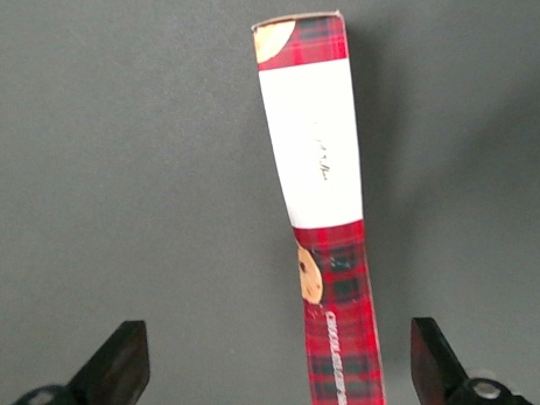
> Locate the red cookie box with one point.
(321, 239)
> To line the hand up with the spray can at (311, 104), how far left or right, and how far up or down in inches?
No spray can in view
